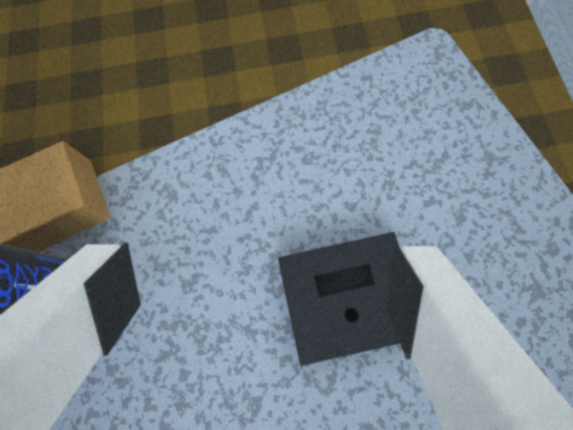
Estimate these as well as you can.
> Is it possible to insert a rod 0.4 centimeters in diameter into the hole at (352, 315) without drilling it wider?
yes
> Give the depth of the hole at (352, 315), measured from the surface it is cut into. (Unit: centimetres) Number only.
1.0
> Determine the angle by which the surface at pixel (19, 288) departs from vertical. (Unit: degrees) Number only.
0
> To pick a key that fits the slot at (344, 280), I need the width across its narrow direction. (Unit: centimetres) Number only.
1.3
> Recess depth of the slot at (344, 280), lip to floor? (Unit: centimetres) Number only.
0.8
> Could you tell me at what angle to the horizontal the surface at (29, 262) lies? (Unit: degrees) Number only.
90
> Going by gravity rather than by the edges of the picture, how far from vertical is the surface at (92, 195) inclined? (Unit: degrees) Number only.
0
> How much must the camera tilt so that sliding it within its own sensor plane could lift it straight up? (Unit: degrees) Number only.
74
